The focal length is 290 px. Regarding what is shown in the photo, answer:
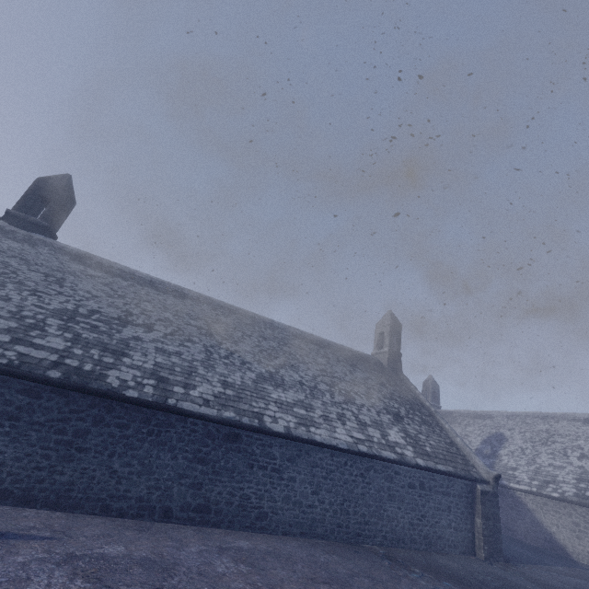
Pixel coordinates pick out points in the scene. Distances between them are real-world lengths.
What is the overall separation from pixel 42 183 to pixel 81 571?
57.6 feet

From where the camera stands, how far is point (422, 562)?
32.4 ft

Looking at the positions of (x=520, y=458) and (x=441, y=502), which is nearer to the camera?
(x=441, y=502)

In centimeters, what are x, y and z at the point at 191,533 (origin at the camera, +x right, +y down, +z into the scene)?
(-275, 640, 789)

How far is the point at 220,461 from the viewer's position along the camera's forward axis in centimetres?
923

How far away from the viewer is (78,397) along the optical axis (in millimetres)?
8203

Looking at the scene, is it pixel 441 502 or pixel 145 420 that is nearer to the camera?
pixel 145 420

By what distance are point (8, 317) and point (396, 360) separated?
66.8 feet

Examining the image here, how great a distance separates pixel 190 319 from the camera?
14.2 metres

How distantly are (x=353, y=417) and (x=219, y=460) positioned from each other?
6.32 m

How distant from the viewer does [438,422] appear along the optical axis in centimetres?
1652

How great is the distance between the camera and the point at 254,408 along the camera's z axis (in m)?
10.6

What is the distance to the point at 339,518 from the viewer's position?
10.3 metres

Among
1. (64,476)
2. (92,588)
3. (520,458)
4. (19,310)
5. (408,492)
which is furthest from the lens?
(520,458)

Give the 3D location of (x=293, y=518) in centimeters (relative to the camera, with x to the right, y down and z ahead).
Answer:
(-5, 733, 963)

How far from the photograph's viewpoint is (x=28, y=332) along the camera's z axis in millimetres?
8938

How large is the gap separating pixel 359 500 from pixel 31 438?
10414mm

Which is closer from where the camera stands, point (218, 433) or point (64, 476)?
point (64, 476)

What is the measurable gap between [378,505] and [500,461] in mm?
17674

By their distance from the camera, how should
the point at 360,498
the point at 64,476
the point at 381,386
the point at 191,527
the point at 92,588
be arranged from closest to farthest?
the point at 92,588, the point at 64,476, the point at 191,527, the point at 360,498, the point at 381,386

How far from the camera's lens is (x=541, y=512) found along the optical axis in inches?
720

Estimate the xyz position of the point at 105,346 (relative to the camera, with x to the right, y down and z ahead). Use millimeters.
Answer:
(-6352, 1746, 9891)

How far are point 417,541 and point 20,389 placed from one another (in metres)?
14.2
